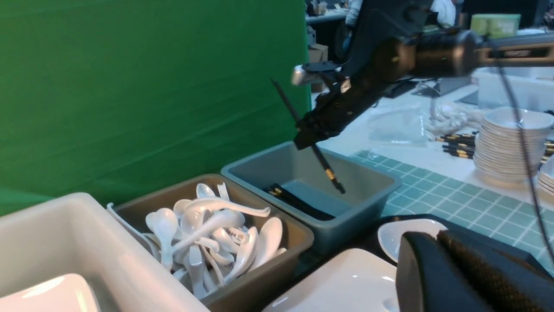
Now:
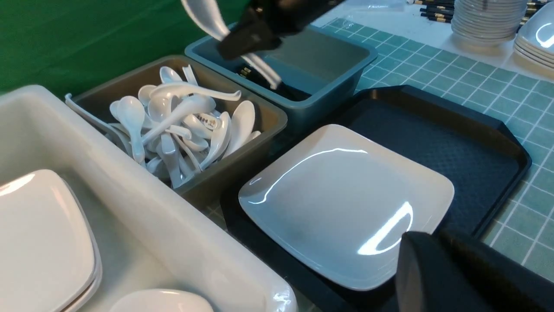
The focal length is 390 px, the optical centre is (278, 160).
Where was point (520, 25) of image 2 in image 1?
[541, 163]
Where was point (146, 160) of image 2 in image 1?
[171, 271]
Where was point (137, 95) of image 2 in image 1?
[173, 208]
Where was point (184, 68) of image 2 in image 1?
[219, 186]
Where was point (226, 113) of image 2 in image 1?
[254, 228]
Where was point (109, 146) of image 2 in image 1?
[141, 252]
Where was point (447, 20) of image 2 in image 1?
[469, 156]
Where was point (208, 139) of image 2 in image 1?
[234, 254]
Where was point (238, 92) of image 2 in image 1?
[267, 209]
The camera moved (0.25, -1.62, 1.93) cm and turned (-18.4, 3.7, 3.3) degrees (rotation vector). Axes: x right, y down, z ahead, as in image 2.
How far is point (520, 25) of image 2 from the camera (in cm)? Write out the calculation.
Same point in image 1: (541, 163)
Lens distortion: small
Corrected for the turn = (541, 163) rotated by (18.4, -3.7, -3.3) degrees = (515, 21)
Shift in x = 515 − 520 = -5 px, too small to triangulate
Depth ≈ 86.1 cm
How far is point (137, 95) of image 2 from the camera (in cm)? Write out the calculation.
Same point in image 1: (173, 208)
Lens distortion: small
Corrected for the turn = (173, 208) rotated by (18.4, -3.7, -3.3) degrees = (143, 88)
Shift in y = 88 − 95 = -7 px, too small to triangulate
Depth ≈ 68.6 cm
